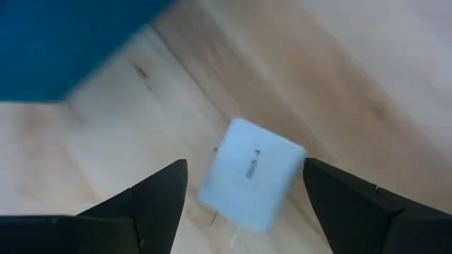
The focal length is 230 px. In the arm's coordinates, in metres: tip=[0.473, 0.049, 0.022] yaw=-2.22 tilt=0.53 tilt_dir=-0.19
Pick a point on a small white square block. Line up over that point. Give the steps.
Small white square block: pixel (251, 173)
Spot straight below the gripper: (248, 168)
Offset right in the picture ~ 0.004 m
Offset up in the picture ~ -0.001 m
Picture right, in the arm's axes = (cos(yaw), sin(yaw)) = (cos(-2.22), sin(-2.22)) = (-0.605, -0.797)
Picture up, in the arm's axes = (-sin(yaw), cos(yaw)) = (0.797, -0.605)
Move = offset right * picture right + offset up * picture up = 0.004 * (-0.605, -0.797) + (-0.001) * (0.797, -0.605) = (-0.003, -0.003) m
Target = tip + move = (0.473, 0.049) + (-0.003, -0.003) = (0.470, 0.046) m
Distance to move = sqrt((-0.003)**2 + (-0.003)**2) = 0.004 m
Lined up before moving (within 0.02 m)? 0.004 < 0.02, so yes
